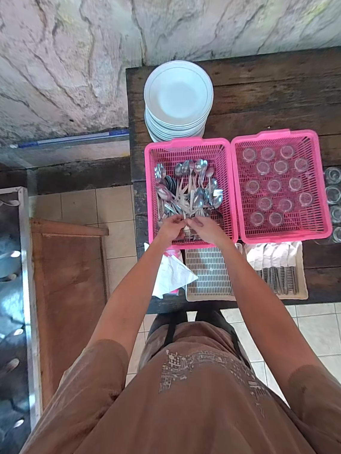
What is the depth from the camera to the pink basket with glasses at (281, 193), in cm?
64.1
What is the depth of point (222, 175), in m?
0.594
